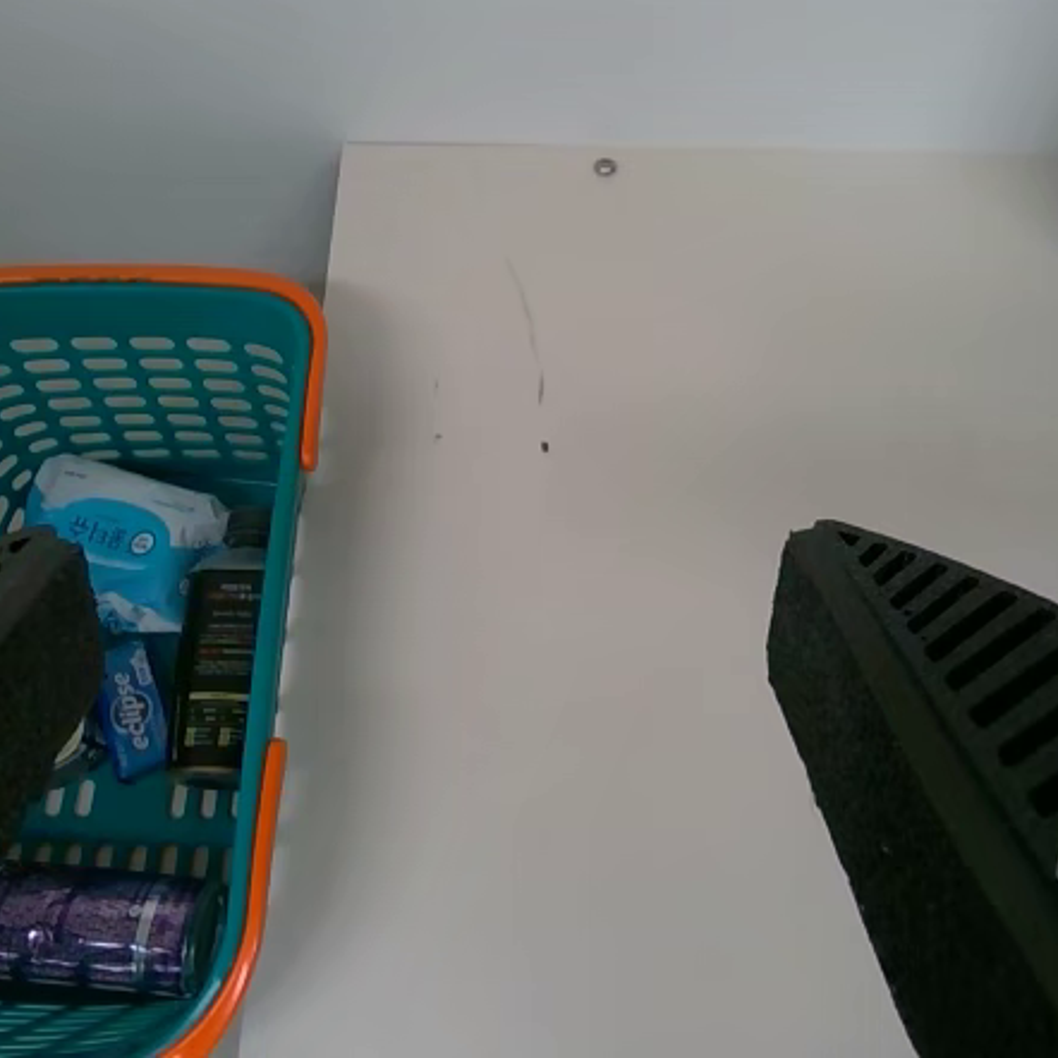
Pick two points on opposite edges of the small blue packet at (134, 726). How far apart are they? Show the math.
Actual size ≈ 7.9 cm
Edge pixels: (116, 645), (144, 771)
Apparent size = sqrt((144 - 116)^2 + (771 - 645)^2) = 129 px
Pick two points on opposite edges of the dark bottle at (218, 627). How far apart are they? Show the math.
Actual size ≈ 16.2 cm
Edge pixels: (200, 780), (233, 512)
Apparent size = sqrt((233 - 200)^2 + (780 - 512)^2) = 270 px
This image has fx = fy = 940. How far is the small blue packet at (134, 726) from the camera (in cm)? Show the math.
Distance from the camera = focal length * actual size / apparent size = 940 * 7.9 / 129 = 57.6 cm
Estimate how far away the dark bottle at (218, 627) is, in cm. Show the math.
Distance from the camera = focal length * actual size / apparent size = 940 * 16.2 / 270 = 56.4 cm
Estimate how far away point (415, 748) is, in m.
0.431
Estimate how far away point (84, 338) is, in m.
0.537
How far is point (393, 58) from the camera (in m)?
0.552
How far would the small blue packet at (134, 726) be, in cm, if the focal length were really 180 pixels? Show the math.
Distance from the camera = focal length * actual size / apparent size = 180 * 7.9 / 129 = 11.0 cm
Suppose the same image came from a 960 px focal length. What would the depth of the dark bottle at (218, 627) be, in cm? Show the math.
Distance from the camera = focal length * actual size / apparent size = 960 * 16.2 / 270 = 57.6 cm
